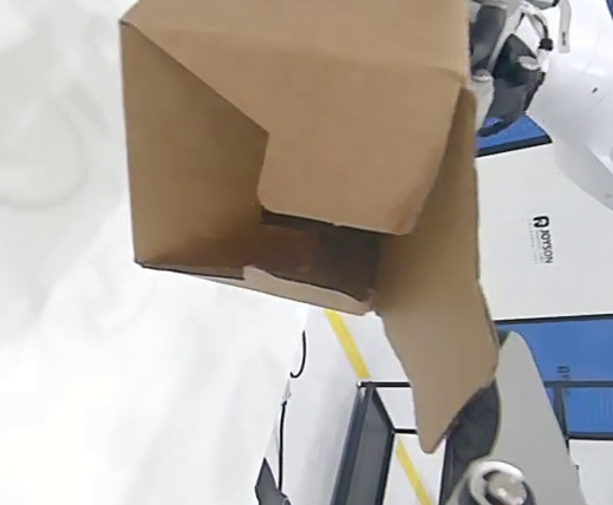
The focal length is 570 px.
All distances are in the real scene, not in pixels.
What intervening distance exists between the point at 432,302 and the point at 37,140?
0.805 feet

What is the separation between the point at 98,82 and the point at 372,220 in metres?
0.270

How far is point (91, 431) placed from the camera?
30.8 cm

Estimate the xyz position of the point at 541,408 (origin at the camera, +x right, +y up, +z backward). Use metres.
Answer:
(0.043, -0.029, -0.110)

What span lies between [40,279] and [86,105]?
116 millimetres

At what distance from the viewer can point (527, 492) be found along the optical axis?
8.9 cm

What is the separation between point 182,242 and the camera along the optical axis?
0.177m

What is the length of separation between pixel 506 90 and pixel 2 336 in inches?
9.63

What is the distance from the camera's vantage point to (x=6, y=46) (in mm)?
284

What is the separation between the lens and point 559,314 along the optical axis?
400.8 cm

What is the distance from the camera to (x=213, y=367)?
0.442 meters

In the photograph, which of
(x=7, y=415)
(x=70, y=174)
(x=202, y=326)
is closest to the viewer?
(x=7, y=415)

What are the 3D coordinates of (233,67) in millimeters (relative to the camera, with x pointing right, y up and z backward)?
(-17, 42, -131)

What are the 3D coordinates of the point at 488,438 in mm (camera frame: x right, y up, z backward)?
(32, -33, -104)

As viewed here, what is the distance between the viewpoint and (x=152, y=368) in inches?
14.53

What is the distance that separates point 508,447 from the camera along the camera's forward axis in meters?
0.099

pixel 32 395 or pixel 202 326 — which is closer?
pixel 32 395

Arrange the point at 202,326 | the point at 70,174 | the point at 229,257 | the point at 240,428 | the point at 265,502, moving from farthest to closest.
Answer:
the point at 265,502 > the point at 240,428 > the point at 202,326 > the point at 70,174 > the point at 229,257

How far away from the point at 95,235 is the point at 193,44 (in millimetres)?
227

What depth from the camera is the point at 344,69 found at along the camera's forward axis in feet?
0.418

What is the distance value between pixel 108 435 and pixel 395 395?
244.0 cm

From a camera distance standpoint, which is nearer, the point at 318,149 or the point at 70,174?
the point at 318,149

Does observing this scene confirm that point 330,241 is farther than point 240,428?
No
